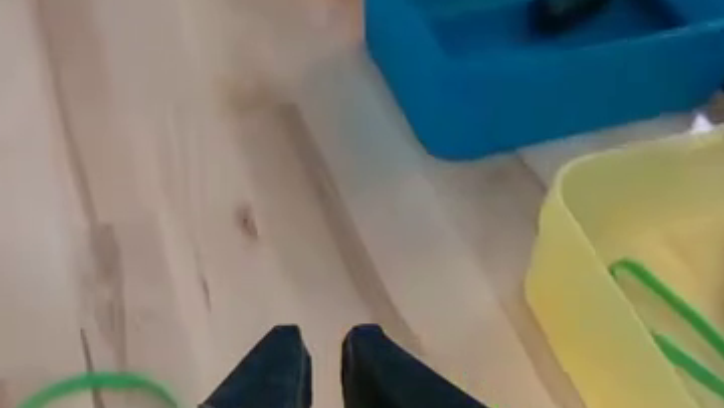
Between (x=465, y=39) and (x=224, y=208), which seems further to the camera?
(x=465, y=39)

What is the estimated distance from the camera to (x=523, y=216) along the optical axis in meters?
0.325

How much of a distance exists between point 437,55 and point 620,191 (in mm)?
94

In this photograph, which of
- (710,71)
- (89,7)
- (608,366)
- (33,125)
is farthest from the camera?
(89,7)

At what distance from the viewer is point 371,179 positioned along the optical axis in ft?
1.075

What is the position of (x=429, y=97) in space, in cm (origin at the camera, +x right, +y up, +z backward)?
(3.0, 5.0, -31.8)

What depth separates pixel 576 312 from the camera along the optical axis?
9.95 inches

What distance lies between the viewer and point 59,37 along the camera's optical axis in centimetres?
36.9

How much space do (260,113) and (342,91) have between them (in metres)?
0.048

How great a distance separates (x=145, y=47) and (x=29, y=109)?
0.076m

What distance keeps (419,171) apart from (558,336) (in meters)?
0.106

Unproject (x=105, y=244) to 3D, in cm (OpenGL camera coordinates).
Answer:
(-11.8, -1.8, -28.8)

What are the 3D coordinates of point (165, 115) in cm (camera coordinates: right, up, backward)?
(-10.4, 4.7, -34.0)

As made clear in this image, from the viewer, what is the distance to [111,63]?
0.359 meters

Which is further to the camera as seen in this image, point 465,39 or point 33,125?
point 465,39

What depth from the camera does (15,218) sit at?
29.0cm

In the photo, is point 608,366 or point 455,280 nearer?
point 608,366

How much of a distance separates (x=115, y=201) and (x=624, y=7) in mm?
321

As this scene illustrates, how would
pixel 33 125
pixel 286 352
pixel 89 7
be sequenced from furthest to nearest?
pixel 89 7 → pixel 33 125 → pixel 286 352

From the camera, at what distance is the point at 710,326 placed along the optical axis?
0.948ft

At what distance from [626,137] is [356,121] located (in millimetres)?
140

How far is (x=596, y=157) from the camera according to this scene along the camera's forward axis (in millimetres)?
258

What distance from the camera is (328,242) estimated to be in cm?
30.2
